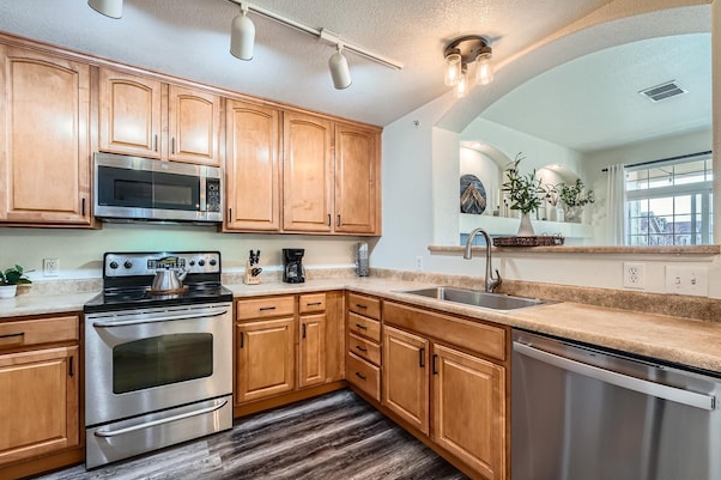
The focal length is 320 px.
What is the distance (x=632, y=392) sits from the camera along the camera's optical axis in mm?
1047

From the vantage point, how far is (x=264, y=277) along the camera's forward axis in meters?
2.85

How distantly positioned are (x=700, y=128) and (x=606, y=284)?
4.39m

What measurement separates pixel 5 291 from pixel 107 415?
0.96m

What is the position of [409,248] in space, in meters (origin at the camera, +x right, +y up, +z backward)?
(0.43, -0.08, -2.88)

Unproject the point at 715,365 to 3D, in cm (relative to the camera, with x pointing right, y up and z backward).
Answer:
(98, -35, -89)

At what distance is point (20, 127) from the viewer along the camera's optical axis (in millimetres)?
1813

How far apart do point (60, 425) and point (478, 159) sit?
4.28 meters

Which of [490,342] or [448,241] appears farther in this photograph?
[448,241]

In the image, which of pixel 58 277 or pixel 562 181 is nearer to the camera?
pixel 58 277

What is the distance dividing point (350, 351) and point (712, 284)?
2082 mm

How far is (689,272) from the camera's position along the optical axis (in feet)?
4.50

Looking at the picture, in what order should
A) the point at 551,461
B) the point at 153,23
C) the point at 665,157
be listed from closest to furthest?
the point at 551,461, the point at 153,23, the point at 665,157

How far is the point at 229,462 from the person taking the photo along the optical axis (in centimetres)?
175

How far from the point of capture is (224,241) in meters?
2.69

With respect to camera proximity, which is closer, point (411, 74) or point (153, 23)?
point (153, 23)

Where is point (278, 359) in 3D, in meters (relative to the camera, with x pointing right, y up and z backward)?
(-0.60, -0.87, -2.31)

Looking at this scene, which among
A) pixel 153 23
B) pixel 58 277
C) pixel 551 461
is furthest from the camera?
pixel 58 277

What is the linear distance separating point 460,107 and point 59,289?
3063 mm

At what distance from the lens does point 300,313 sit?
2.40 meters

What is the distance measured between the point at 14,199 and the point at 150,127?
33.1 inches

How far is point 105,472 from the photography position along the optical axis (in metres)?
1.67

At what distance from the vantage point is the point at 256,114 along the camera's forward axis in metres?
2.54
